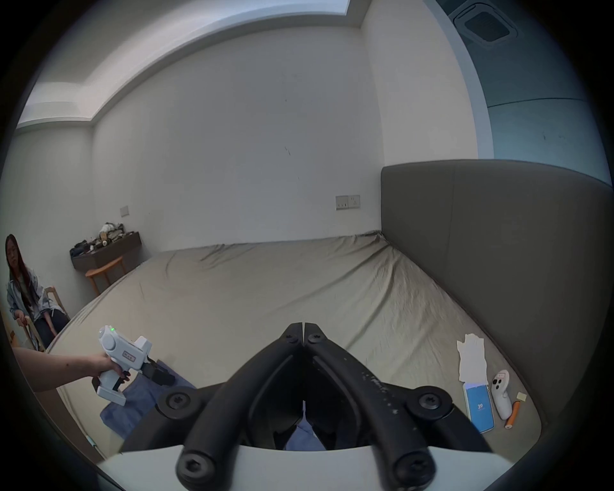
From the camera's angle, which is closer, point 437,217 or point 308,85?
point 437,217

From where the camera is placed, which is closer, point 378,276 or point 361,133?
point 378,276

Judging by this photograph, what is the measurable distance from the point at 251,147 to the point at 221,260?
0.804 metres

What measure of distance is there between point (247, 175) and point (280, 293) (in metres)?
0.897

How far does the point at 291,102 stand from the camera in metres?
1.006

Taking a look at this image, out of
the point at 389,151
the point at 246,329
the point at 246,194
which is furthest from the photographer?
the point at 246,194

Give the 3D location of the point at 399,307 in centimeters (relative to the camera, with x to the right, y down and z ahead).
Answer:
(32.0, 21.3, 55.5)

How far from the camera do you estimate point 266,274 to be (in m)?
0.876

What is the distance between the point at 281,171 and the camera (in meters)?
1.183

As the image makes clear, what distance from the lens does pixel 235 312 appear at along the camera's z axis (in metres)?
0.616

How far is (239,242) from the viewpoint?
53.50 inches

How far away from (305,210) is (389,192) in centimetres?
58.8

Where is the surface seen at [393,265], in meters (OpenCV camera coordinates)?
(0.435, 0.096, 0.841)

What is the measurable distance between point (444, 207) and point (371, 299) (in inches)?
17.46

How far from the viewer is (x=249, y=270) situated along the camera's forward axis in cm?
93.0

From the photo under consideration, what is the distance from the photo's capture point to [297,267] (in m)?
0.930

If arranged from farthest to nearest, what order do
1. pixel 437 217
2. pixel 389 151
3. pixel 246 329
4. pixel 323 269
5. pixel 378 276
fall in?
pixel 389 151
pixel 323 269
pixel 378 276
pixel 437 217
pixel 246 329

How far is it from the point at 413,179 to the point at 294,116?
2.885 feet

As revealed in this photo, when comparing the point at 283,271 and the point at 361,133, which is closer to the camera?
the point at 283,271

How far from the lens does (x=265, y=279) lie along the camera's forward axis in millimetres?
835

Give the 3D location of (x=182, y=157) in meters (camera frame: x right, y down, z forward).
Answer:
(-0.998, -0.705, 1.114)

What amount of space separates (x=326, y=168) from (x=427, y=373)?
1224 mm

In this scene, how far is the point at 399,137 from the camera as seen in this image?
0.881 meters
